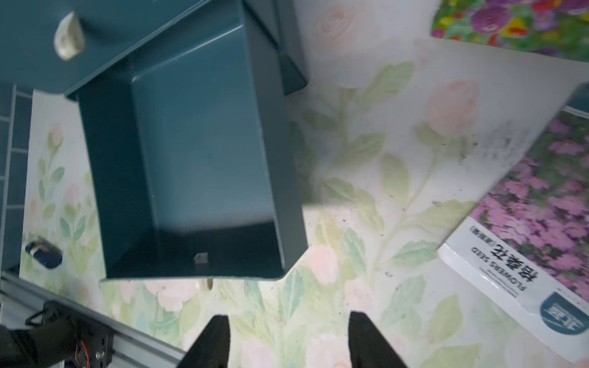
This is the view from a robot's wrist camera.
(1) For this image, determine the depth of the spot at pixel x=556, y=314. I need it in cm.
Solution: Approximately 20.7 centimetres.
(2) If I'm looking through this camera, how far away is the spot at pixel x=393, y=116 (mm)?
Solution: Approximately 254 millimetres.
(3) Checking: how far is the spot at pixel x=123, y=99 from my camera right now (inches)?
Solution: Approximately 9.8 inches.
